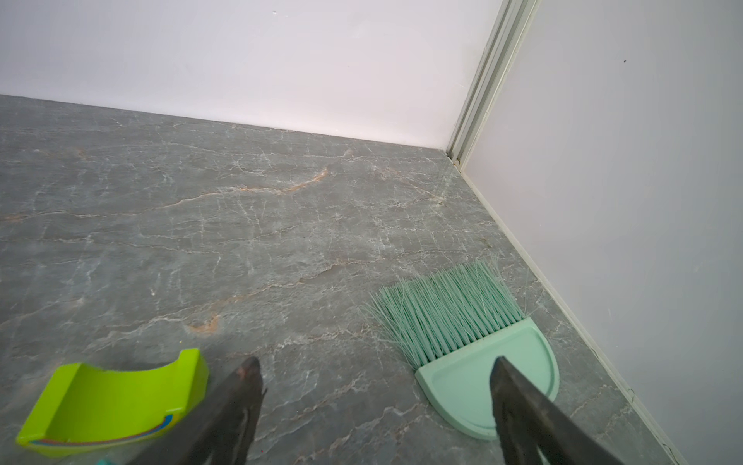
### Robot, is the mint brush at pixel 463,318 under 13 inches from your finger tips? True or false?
True.

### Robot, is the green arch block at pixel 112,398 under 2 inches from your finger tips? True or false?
False.

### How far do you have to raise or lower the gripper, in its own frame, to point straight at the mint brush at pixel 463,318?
2.7 inches down.

